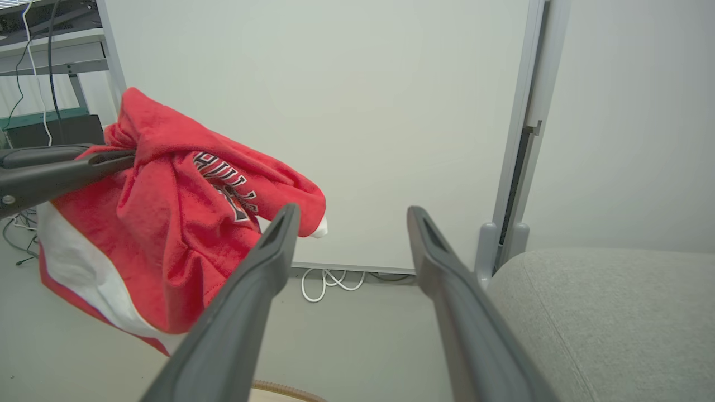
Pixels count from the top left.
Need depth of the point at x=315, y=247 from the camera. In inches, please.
32.2
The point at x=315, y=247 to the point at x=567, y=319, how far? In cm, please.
63.1
